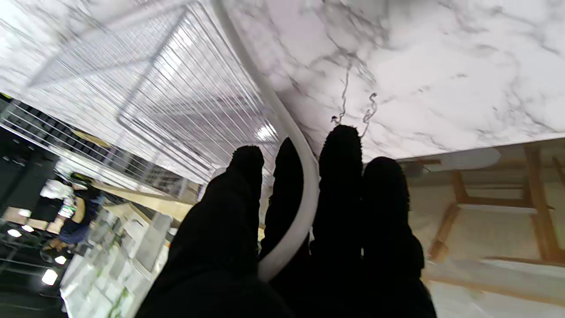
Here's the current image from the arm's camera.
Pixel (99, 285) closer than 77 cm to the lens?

no

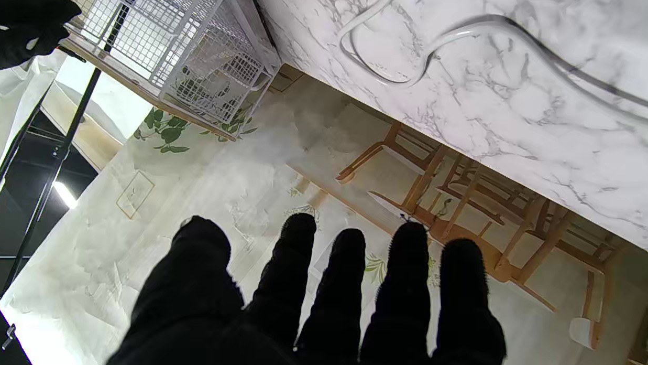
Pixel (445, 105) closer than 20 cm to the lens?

no

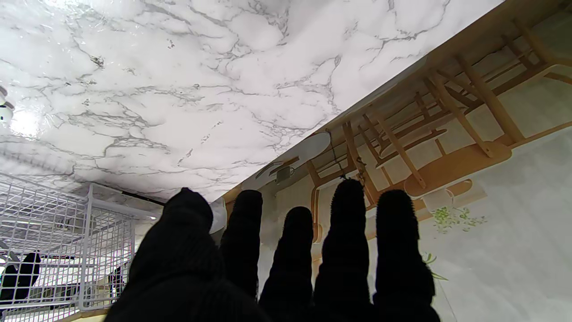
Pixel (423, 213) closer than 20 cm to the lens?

no

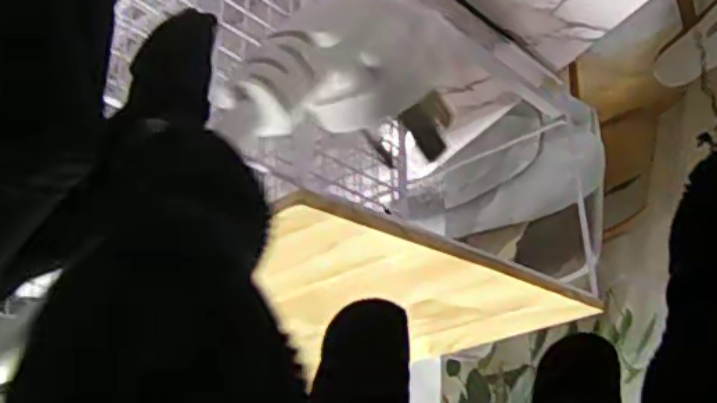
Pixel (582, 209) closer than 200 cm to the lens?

yes

